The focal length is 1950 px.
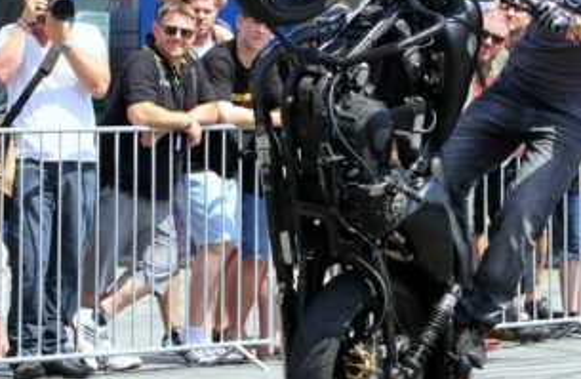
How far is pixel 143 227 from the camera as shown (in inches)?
397

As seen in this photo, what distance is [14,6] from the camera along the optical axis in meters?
16.1

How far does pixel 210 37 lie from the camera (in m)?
11.3

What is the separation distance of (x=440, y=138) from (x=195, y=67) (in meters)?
3.72

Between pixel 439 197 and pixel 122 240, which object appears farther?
pixel 122 240

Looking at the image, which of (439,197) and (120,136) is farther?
(120,136)

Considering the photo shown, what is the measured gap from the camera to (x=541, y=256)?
37.2 ft

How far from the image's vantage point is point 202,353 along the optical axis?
10.0 meters

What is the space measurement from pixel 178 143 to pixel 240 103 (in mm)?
570

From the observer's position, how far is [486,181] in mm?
10826

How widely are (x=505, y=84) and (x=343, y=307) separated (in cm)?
133

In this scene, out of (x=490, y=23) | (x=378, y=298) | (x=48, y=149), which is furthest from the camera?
(x=490, y=23)

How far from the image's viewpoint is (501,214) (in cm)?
693

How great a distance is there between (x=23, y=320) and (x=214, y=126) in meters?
1.42

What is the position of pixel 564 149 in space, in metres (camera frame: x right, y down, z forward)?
(1.00, -0.15, 7.06)

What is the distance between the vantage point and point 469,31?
6604mm

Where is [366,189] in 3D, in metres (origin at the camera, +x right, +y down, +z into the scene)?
(0.25, 0.00, 6.34)

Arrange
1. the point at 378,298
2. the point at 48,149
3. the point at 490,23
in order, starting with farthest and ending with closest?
the point at 490,23 → the point at 48,149 → the point at 378,298

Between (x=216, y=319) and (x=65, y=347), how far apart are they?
3.39 ft

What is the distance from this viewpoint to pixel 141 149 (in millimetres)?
10109

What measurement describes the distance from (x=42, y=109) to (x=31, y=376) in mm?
1388

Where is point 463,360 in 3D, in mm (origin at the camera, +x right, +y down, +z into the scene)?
(602, 596, 6774)

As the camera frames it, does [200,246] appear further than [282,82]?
Yes
